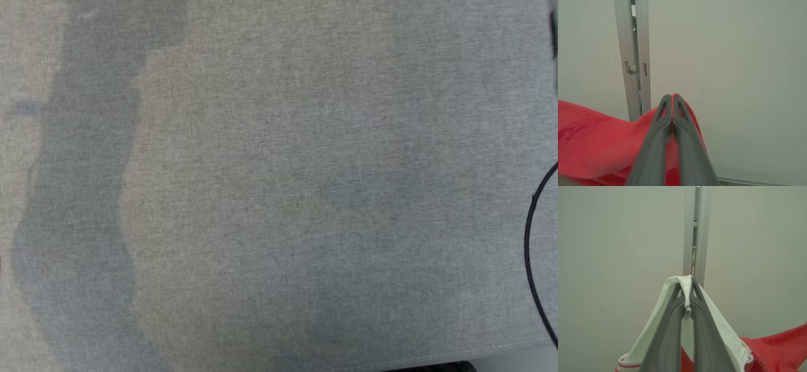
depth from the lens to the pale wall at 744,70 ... 39.5 centimetres
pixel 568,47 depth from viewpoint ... 39.0 centimetres
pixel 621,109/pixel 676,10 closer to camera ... pixel 676,10
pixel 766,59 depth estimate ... 38.2 centimetres
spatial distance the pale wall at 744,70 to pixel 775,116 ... 16.8 centimetres
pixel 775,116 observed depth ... 44.3 centimetres
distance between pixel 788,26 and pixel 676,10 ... 26.1 centimetres
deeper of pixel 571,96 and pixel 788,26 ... pixel 571,96
